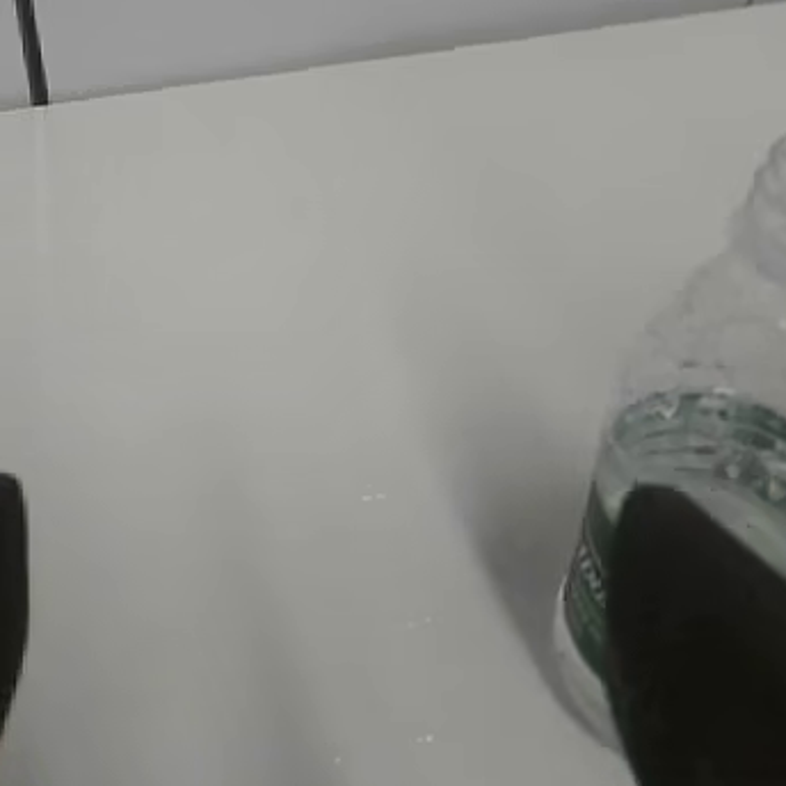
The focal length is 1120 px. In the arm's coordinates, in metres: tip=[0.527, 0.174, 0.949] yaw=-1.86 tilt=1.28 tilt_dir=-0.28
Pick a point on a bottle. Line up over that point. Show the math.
Bottle: pixel (764, 444)
Going straight down, the gripper lands: below the image
Gap right in the image: about 0.083 m
Gap up in the image: about 0.074 m
Image right, in the arm's axes = (cos(yaw), sin(yaw)) = (cos(-1.86), sin(-1.86)) = (-0.285, -0.958)
Image up, in the arm's axes = (-sin(yaw), cos(yaw)) = (0.958, -0.285)
Move = gap right * image right + gap up * image up = 0.083 * (-0.285, -0.958) + 0.074 * (0.958, -0.285) = (0.047, -0.101) m
New position = tip + move = (0.527, 0.174) + (0.047, -0.101) = (0.574, 0.073) m
Length of the move = sqrt(0.047^2 + (-0.101)^2) = 0.111 m
Lined up already (within 0.02 m)? 0.111 >= 0.02, so no
